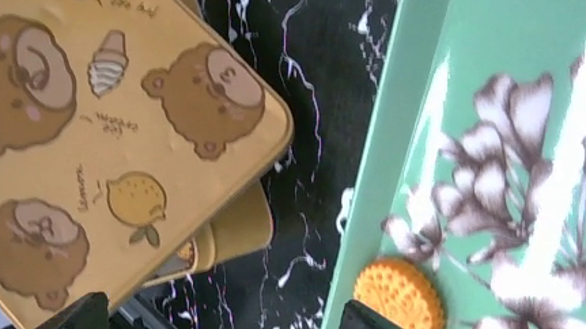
### Which half of the photo could be discarded by mistake without losing the orange cookie at (392, 286), left or right?
left

### To set a sponge in the opposite half of the image from the part of the mint-green tray at (507, 170), should the robot put it in the left or right half?
left

